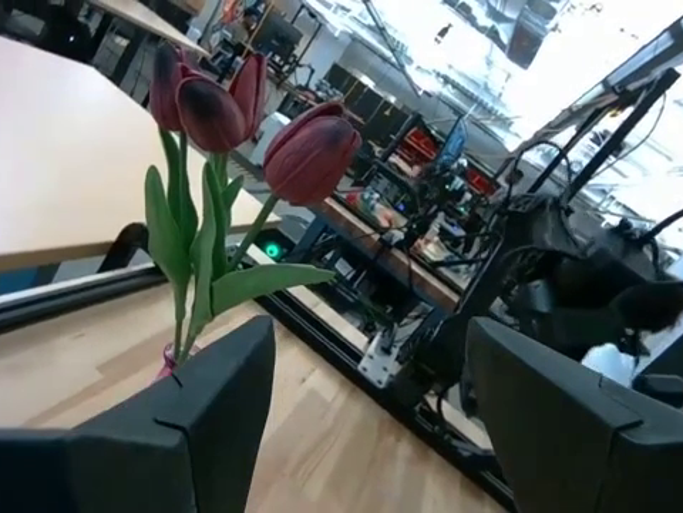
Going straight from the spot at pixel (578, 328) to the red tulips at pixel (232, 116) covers 33.4 cm.
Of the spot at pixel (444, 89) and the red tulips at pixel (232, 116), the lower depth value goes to the red tulips at pixel (232, 116).
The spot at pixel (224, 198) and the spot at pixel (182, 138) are 4.3 cm apart.
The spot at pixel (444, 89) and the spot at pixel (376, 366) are 482.4 cm apart.
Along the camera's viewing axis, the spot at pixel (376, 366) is 76.3 cm out.
